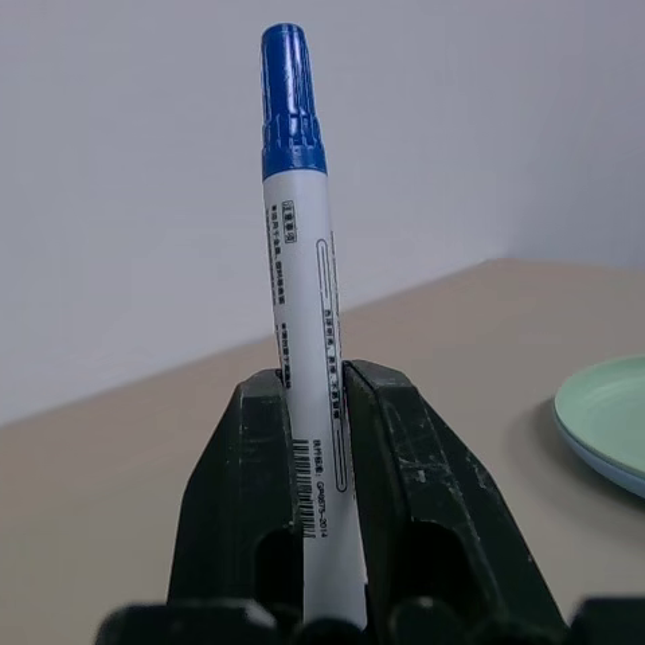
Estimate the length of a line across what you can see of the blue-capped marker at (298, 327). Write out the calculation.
Real span ~ 1.2 cm
Endpoints: (275, 330), (338, 324)
Apparent span = sqrt((338 - 275)**2 + (330 - 324)**2) = 63 px
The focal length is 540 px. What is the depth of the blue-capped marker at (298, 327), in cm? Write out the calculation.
Depth = focal length * real span / apparent span = 540 * 1.2 / 63 = 10.3 cm
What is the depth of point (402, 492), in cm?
6.4
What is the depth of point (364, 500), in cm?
7.9
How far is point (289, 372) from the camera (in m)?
0.099
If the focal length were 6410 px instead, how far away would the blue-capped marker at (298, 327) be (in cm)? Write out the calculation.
Depth = focal length * real span / apparent span = 6410 * 1.2 / 63 = 122.1 cm
